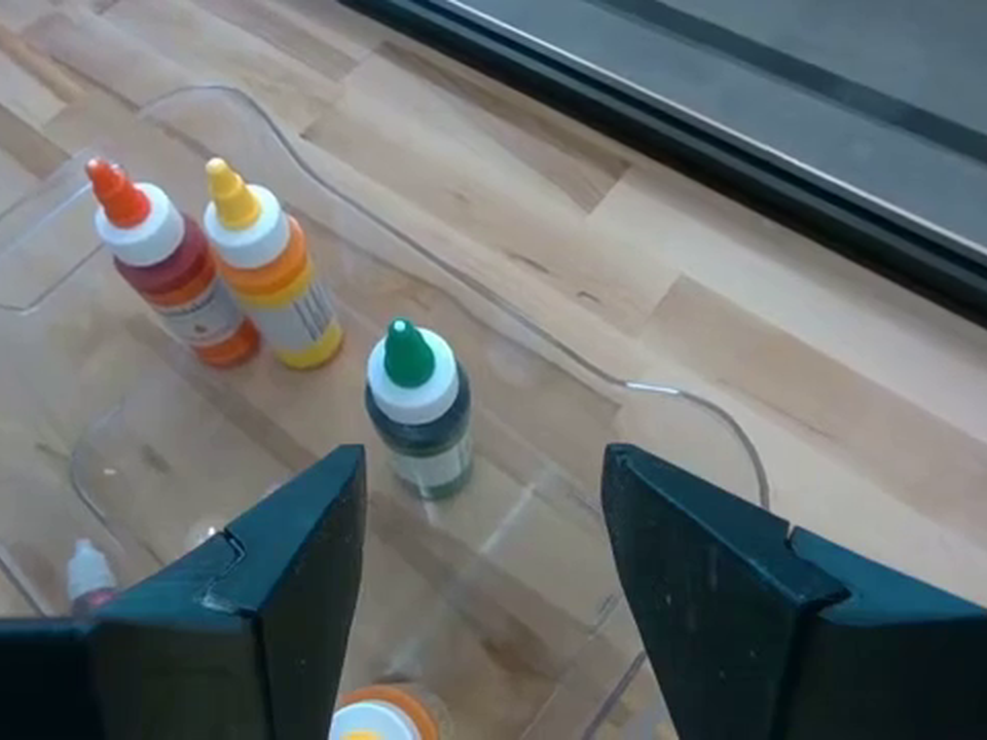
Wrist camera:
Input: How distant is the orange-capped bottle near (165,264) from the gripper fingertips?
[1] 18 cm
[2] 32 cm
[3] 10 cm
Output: 1
